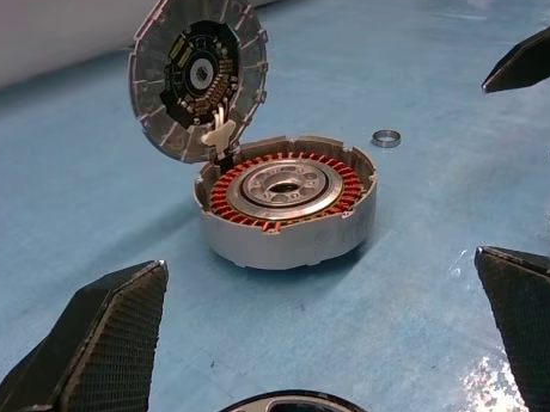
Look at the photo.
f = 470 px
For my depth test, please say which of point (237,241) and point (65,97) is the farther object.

point (65,97)

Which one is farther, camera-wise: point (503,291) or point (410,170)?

point (410,170)

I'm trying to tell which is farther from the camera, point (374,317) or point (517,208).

point (517,208)

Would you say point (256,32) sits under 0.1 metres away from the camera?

no

